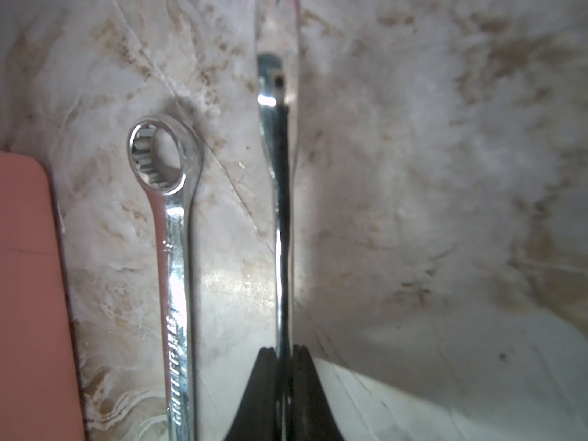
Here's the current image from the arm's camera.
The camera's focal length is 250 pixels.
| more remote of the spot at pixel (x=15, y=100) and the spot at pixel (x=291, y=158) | the spot at pixel (x=15, y=100) |
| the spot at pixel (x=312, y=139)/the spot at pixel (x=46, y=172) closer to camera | the spot at pixel (x=312, y=139) |
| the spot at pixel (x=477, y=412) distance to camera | 86 mm |
